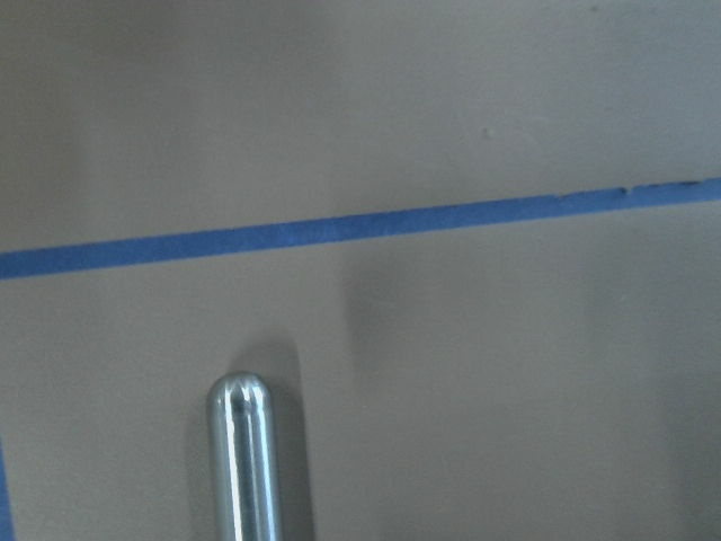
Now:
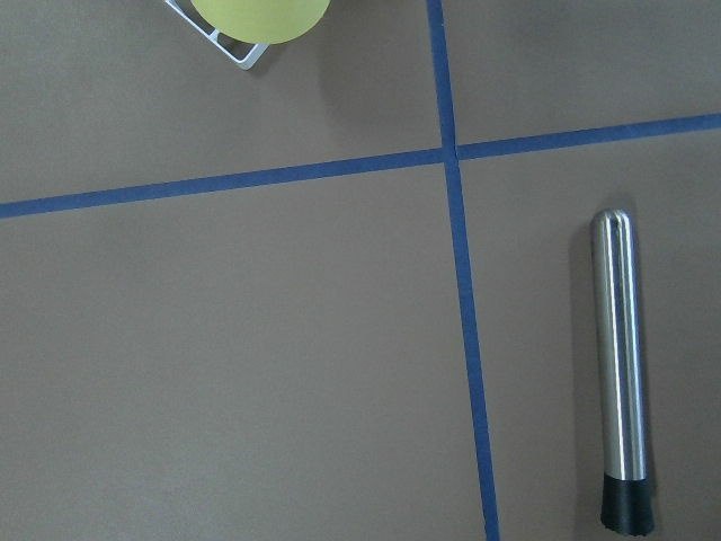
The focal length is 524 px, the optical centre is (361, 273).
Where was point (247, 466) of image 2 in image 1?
out of view
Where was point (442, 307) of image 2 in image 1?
out of view
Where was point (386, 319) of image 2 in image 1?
out of view
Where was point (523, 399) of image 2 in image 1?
out of view
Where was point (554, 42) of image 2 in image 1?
[150, 81]
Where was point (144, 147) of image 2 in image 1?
out of view
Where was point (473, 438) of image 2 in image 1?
out of view
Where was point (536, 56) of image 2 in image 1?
[119, 105]
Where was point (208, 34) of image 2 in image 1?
out of view
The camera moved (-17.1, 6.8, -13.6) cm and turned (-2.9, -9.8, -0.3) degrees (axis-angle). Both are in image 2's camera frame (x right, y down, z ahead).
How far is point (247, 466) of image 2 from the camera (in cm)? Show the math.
Same point in image 1: out of view, so can't triangulate
Depth by eye: about 36.5 cm
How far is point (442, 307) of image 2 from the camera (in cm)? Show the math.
Same point in image 1: out of view, so can't triangulate
Depth by eye: about 35.4 cm
